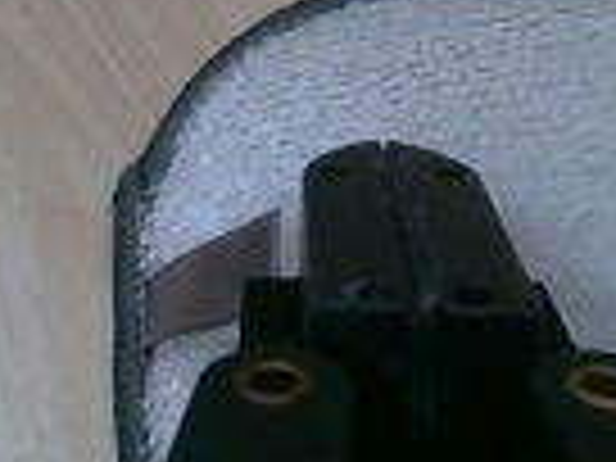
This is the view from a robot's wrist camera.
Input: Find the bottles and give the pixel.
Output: I can't see the bottles here.
Input: Locate a small brown tag with one point.
Output: (215,278)
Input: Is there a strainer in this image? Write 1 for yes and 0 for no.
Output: 0
Input: Please tell me the depth of the spot at (165,378) as seen from the camera. Report lengths in inches. Use a full sentence.
Output: The distance between the lens and the spot at (165,378) is 5.2 in.
